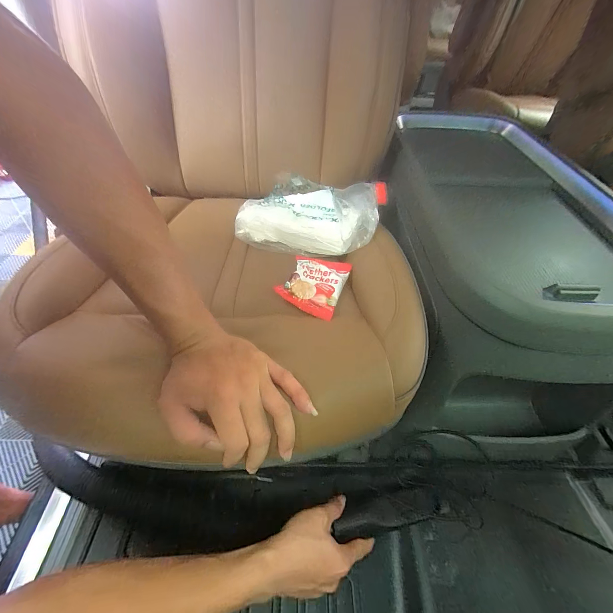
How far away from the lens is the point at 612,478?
1.671 ft

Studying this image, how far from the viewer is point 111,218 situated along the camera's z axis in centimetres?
22.2

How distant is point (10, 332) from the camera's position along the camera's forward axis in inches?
10.73

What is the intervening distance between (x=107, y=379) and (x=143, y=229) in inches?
5.96

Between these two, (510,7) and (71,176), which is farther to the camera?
(510,7)

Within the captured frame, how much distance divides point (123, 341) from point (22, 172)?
169 mm

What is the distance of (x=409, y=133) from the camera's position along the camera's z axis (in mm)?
674

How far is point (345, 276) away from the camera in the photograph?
37.2cm

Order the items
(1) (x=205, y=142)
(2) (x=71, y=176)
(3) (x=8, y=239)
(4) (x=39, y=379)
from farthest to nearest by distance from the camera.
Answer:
(3) (x=8, y=239) > (1) (x=205, y=142) > (4) (x=39, y=379) > (2) (x=71, y=176)

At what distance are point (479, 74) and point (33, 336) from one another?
1.576 m

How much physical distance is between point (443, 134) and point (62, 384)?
0.854m

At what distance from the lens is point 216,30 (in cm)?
40.4

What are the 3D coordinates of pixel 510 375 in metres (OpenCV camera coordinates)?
(0.252, 0.085, 0.343)

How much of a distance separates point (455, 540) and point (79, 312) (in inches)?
24.20

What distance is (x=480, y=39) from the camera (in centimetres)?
99.7

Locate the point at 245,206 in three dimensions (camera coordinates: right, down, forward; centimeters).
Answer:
(-10.1, -16.6, 46.0)

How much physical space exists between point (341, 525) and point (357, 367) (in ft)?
0.883

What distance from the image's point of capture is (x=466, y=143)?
66.7 centimetres

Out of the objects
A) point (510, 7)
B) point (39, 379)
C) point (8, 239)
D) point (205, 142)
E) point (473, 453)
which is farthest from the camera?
point (8, 239)

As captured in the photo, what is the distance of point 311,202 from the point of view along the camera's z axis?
1.487 ft

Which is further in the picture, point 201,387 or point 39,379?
point 39,379

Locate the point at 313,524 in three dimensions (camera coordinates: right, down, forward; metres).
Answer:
(0.009, 0.276, 0.350)

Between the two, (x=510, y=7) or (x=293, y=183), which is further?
(x=510, y=7)
